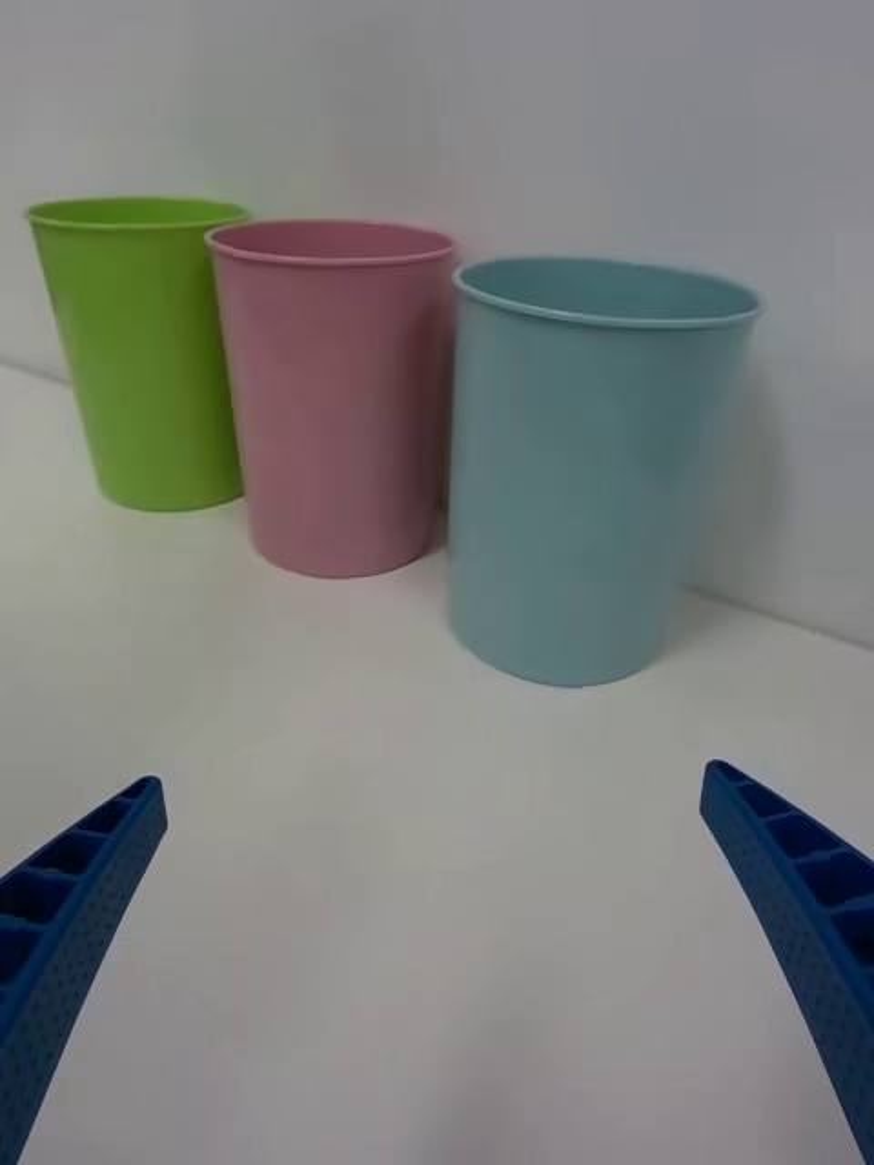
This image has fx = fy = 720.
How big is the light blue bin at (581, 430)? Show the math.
Actual size ≈ 26.4 cm
Edges: (598, 680), (609, 260)
Apparent size = √((609 − 598)² + (680 − 260)²) = 420 px
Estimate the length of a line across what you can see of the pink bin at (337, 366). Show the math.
Actual size ≈ 26.6 cm
Edges: (330, 221), (330, 576)
Apparent size = 576 − 221 = 355 px
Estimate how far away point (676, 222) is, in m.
0.436
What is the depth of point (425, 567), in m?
0.551
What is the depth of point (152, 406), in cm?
55.0
